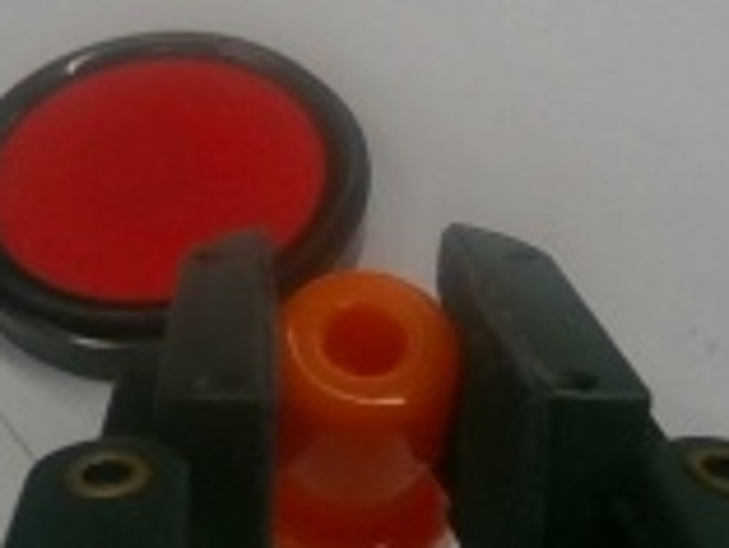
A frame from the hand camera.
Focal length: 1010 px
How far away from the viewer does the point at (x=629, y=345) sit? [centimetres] 15.8 centimetres
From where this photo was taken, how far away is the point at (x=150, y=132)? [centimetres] 16.9 centimetres
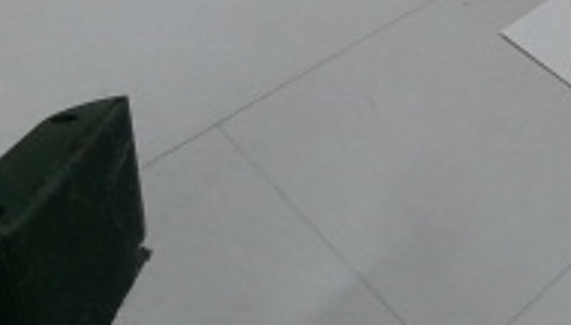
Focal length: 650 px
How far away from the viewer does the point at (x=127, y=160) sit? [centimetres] 10.5 centimetres
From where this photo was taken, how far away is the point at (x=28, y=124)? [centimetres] 18.7 centimetres
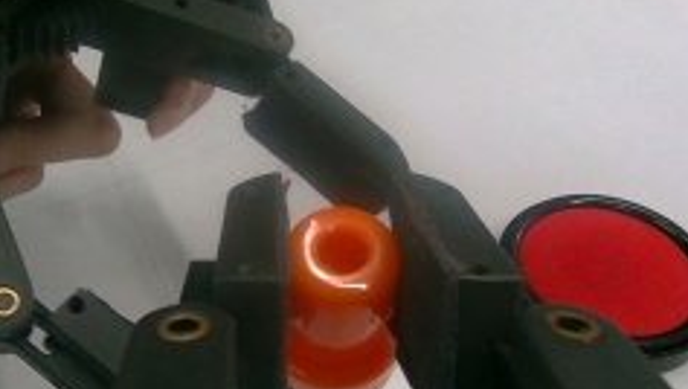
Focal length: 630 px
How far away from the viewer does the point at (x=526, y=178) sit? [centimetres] 27.0 centimetres
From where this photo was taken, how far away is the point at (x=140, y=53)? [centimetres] 14.0 centimetres
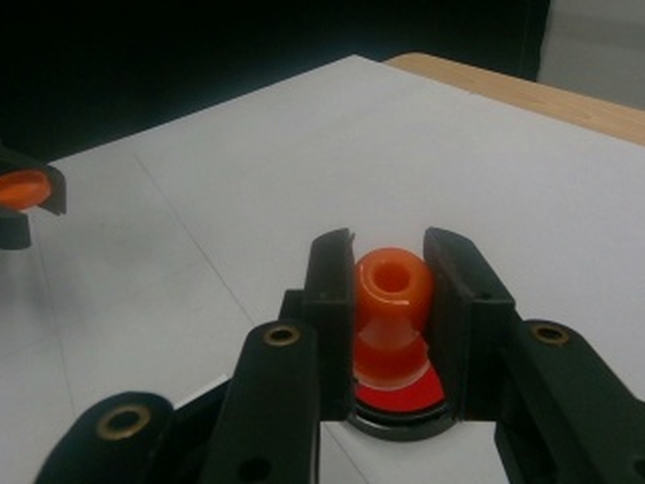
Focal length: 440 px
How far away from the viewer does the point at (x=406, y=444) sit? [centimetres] 17.4 centimetres
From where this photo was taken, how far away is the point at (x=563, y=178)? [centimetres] 29.1 centimetres
